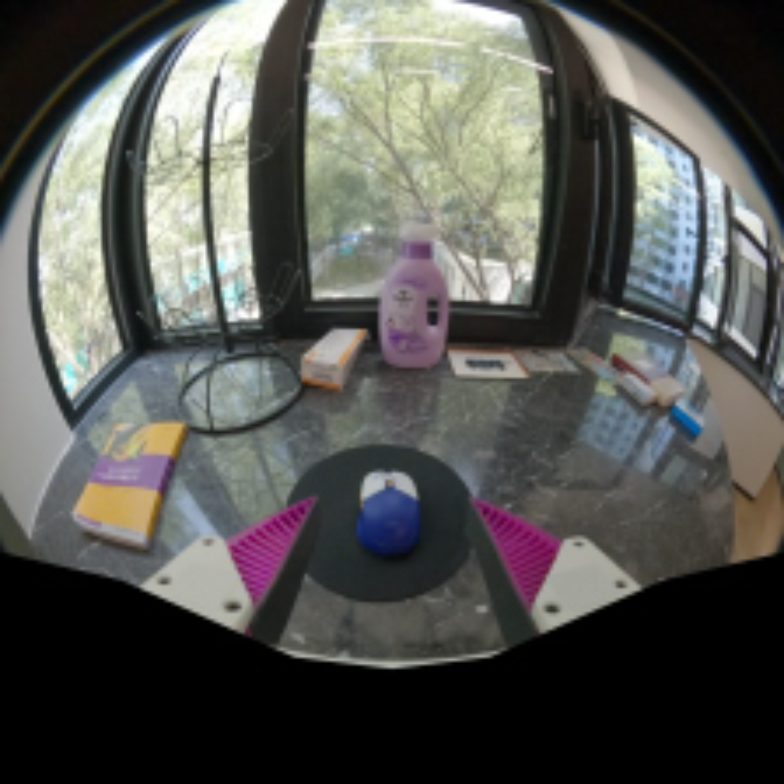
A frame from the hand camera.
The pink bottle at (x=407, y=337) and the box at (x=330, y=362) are 15.0 cm apart.
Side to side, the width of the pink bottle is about 11.4 cm.
